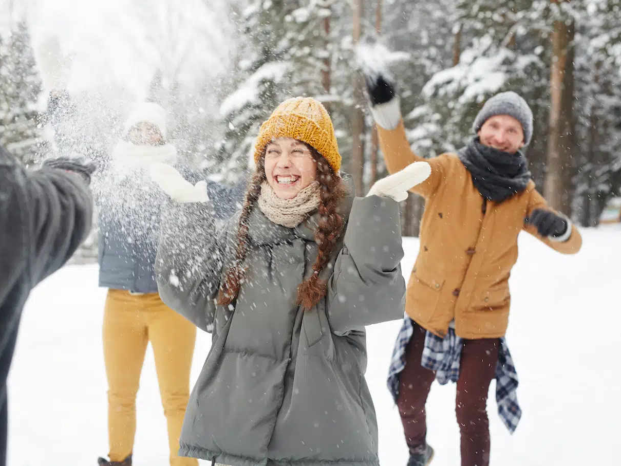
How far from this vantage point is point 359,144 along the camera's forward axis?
13.4 m

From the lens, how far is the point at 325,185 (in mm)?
2011

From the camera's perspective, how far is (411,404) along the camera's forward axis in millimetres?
3083

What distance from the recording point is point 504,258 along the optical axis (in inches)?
118

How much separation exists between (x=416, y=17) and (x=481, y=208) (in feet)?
66.8

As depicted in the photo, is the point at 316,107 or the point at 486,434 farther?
the point at 486,434

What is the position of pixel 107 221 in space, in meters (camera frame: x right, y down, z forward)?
(-1.27, -0.07, 3.07)

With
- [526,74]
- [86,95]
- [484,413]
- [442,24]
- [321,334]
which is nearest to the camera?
[321,334]

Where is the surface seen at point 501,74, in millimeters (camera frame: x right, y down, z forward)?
(4647, -3862, 12313)

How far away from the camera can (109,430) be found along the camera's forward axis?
300cm

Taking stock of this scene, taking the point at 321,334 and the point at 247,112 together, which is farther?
the point at 247,112

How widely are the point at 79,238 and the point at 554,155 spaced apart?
12171mm

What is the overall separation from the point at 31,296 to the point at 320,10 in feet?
29.9

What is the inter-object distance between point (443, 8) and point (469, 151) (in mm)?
19928

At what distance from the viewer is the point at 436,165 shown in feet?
10.1

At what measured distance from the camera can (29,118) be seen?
9.57 feet

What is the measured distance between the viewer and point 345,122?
50.8 feet

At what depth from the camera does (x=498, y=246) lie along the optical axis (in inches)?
117

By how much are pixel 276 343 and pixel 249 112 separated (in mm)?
7665

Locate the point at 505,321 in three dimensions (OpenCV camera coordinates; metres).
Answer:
(1.15, 0.52, 2.97)

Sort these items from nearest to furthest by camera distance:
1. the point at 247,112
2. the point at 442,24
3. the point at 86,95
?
the point at 86,95 → the point at 247,112 → the point at 442,24

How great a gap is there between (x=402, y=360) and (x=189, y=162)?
193 centimetres

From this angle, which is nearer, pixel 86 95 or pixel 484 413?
pixel 484 413
